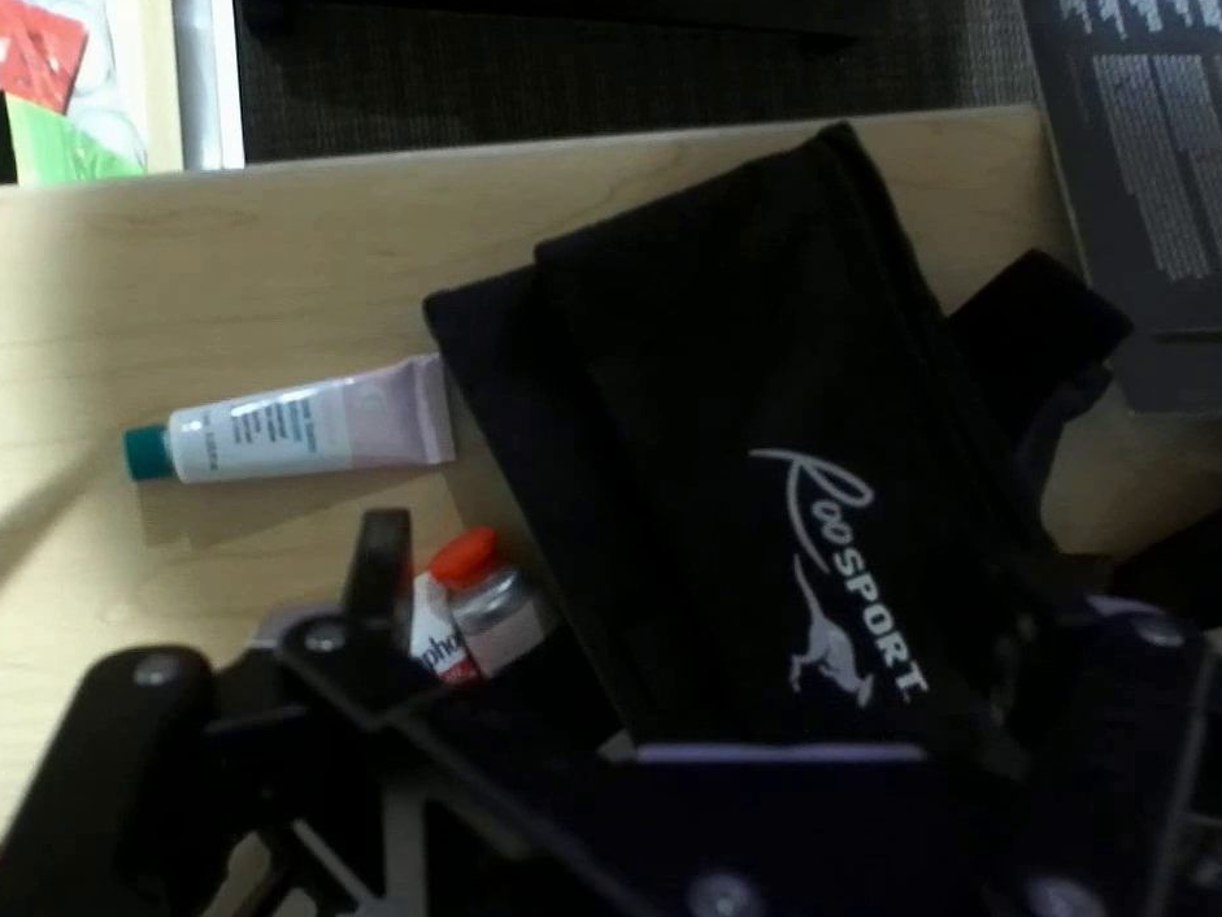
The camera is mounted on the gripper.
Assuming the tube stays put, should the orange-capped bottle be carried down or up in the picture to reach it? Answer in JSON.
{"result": "up"}
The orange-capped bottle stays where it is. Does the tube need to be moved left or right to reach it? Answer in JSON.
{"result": "right"}
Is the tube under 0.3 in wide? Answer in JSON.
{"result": false}
